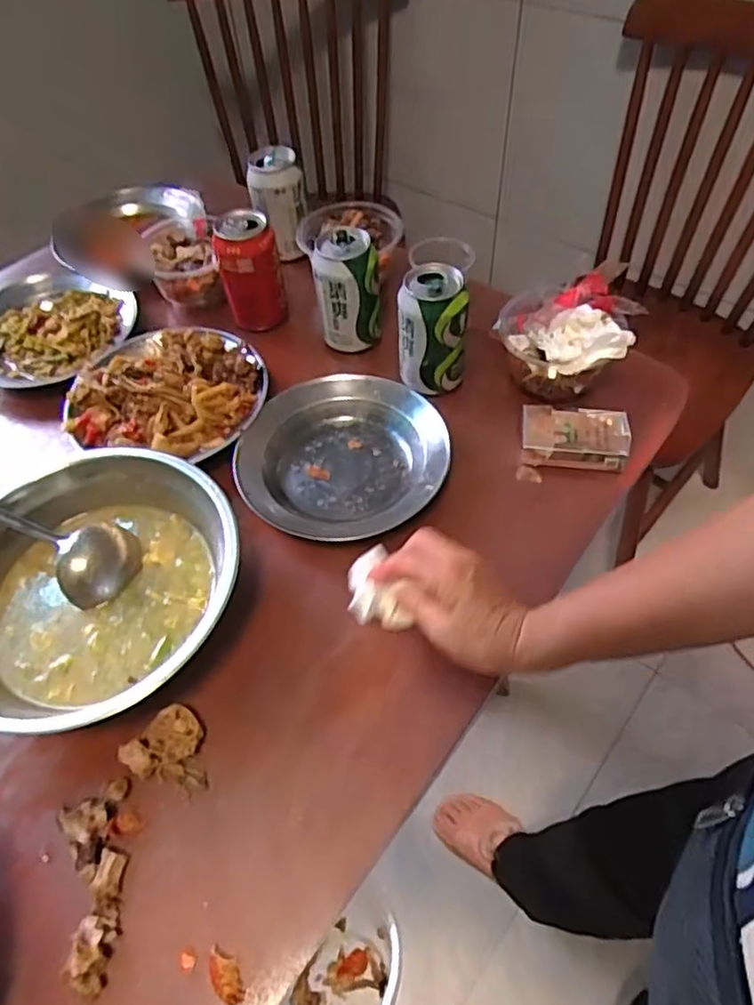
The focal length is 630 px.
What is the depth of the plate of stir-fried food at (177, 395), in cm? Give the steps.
Endpoints: (66, 394), (267, 394)
True size ~ 20.0 cm
Size in the image = 267 - 66 = 201 px
Depth = focal length * true size / size in the image = 630 * 20.0 / 201 = 62.7 cm
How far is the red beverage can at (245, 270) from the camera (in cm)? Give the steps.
Endpoints: (237, 209), (264, 332)
True size ~ 13.6 cm
Size in the image = sqrt((264 - 237)**2 + (332 - 209)**2) = 126 px
Depth = focal length * true size / size in the image = 630 * 13.6 / 126 = 68.0 cm
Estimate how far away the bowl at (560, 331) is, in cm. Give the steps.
Endpoints: (510, 366), (646, 311)
True size ~ 14.3 cm
Size in the image = sqrt((646 - 510)**2 + (366 - 311)**2) = 147 px
Depth = focal length * true size / size in the image = 630 * 14.3 / 147 = 61.3 cm
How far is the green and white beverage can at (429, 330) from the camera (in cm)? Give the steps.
Endpoints: (434, 262), (434, 396)
True size ~ 12.9 cm
Size in the image = 396 - 262 = 134 px
Depth = focal length * true size / size in the image = 630 * 12.9 / 134 = 60.6 cm
